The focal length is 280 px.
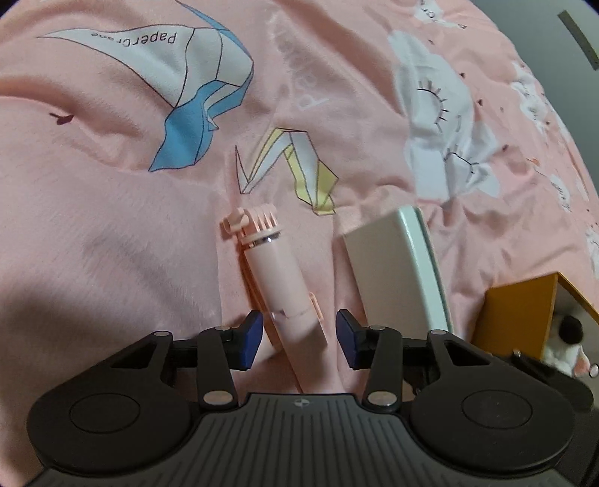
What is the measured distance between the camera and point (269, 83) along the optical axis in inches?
6.98

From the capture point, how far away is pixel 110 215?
8.7 centimetres

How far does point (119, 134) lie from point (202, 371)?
10.5cm

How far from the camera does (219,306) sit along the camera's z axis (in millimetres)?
146

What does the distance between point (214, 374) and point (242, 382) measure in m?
0.108

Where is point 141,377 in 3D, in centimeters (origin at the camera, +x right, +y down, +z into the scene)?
(-4.4, 3.4, 6.2)

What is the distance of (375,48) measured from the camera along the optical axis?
20.5cm

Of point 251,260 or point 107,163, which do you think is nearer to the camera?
point 107,163

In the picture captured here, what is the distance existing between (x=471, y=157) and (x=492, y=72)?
0.344 m

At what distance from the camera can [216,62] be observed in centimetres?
12.8

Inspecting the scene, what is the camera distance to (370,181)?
224 millimetres

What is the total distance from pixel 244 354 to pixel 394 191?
194 mm

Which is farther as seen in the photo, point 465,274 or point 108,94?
point 465,274

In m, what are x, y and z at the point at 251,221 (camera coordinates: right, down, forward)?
(-0.029, -0.018, 0.162)

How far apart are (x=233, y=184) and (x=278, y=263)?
62 millimetres

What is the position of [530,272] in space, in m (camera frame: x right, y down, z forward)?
(0.305, 0.028, 0.279)

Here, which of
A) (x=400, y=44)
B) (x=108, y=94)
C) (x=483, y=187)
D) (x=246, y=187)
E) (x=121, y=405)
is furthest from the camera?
(x=483, y=187)

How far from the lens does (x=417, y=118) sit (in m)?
0.248

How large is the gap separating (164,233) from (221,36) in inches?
4.74

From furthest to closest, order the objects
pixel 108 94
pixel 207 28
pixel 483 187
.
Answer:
pixel 483 187 > pixel 207 28 > pixel 108 94

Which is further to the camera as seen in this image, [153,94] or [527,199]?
[527,199]

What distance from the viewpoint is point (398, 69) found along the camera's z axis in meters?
0.217

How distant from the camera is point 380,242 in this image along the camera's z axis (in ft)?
0.604
